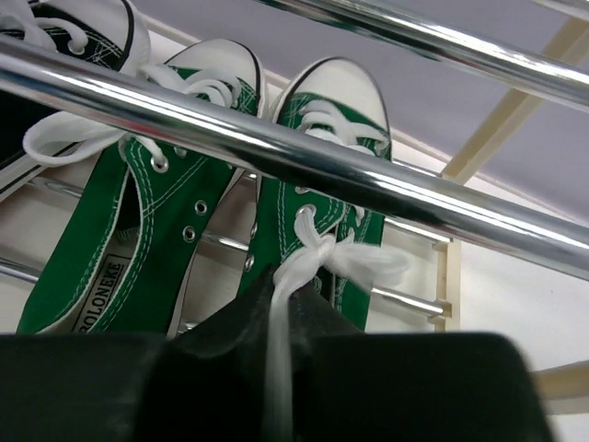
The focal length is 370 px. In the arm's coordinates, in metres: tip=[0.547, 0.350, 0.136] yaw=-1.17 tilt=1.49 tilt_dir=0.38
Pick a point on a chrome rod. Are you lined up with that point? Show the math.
Chrome rod: at (276, 147)
Where the gripper would land if lowered straight down: (283, 270)
Gap right in the picture ≈ -0.015 m
Gap up in the picture ≈ -0.012 m (as if seen from straight overhead; perspective puts the point's pixel above the landing spot)
Picture right, in the arm's axes = (cos(yaw), sin(yaw)) = (cos(-1.17), sin(-1.17)) = (0.390, -0.921)
Picture up, in the arm's axes = (-sin(yaw), cos(yaw)) = (0.921, 0.390)
Move = gap right × picture right + gap up × picture up = -0.015 × (0.390, -0.921) + (-0.012) × (0.921, 0.390) = (-0.017, 0.009) m
Target = tip + move = (0.547, 0.350) + (-0.017, 0.009) = (0.530, 0.359) m
Length of the move = √((-0.017)² + 0.009²) = 0.019 m
Lined up (within 0.02 m)? 0.019 < 0.02, so yes
